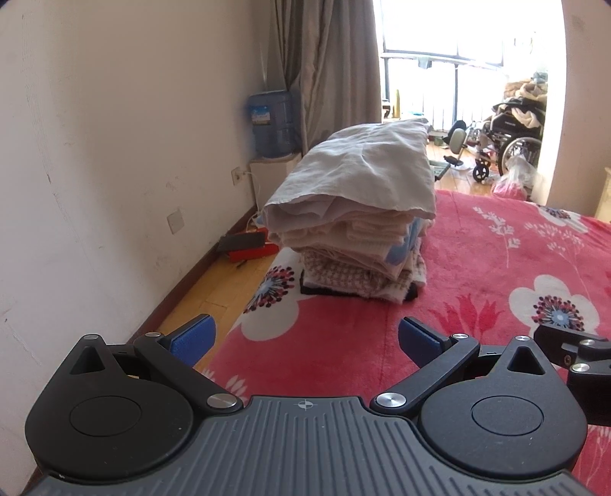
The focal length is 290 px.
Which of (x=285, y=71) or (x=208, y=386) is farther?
(x=285, y=71)

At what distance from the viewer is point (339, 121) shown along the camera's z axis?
5.239 feet

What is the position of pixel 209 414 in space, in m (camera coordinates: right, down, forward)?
(-0.023, 0.039, 0.057)

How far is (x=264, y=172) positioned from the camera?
64.69 inches

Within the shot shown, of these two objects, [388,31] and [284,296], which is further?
[388,31]

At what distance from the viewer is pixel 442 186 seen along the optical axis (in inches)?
80.87

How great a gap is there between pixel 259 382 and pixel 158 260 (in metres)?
0.98

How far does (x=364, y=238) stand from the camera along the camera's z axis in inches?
14.65

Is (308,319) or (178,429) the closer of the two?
(178,429)

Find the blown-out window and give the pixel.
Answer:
(438, 34)

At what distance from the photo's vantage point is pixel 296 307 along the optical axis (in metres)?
0.49

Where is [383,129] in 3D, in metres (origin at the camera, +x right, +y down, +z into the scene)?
(0.124, -0.201, 0.430)

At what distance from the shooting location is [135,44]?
748 mm

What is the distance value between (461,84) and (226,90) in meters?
2.69

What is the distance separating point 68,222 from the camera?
71.1 centimetres

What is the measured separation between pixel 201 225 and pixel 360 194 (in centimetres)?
120.5

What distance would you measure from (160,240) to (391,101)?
185.8cm

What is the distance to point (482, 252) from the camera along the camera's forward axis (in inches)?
22.26
